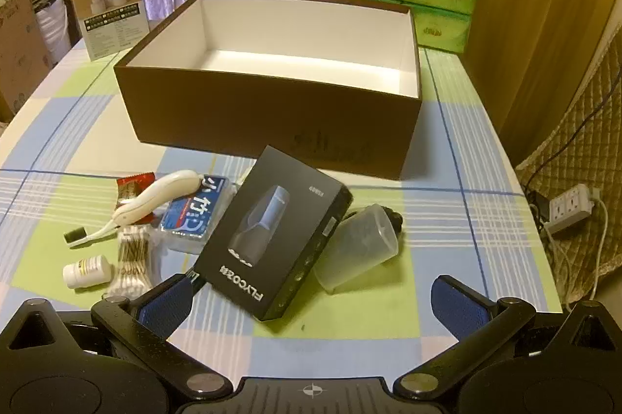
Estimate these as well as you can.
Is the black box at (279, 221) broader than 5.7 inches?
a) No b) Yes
a
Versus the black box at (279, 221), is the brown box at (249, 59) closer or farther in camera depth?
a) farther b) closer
a
